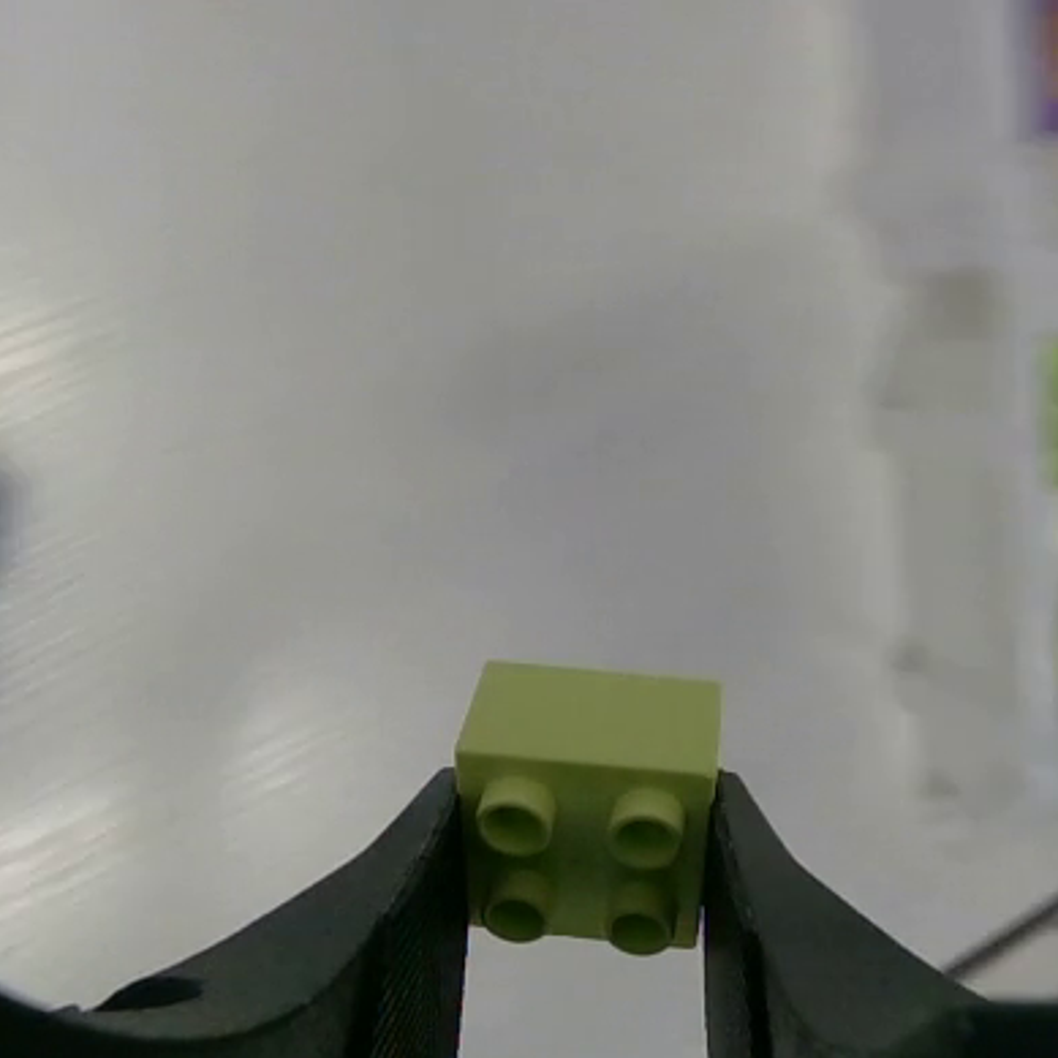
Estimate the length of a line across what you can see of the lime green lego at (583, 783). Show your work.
Physical size ~ 3.5 cm
Endpoints: (569, 935), (595, 670)
Size in pixels = sqrt((595 - 569)**2 + (935 - 670)**2) = 266 px
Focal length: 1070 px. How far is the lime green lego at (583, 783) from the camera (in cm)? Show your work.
Depth = focal length * physical size / size in pixels = 1070 * 3.5 / 266 = 14.1 cm
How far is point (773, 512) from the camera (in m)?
0.34
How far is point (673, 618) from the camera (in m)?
0.34
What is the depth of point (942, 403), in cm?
33.7
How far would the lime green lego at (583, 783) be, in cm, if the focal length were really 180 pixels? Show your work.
Depth = focal length * physical size / size in pixels = 180 * 3.5 / 266 = 2.4 cm
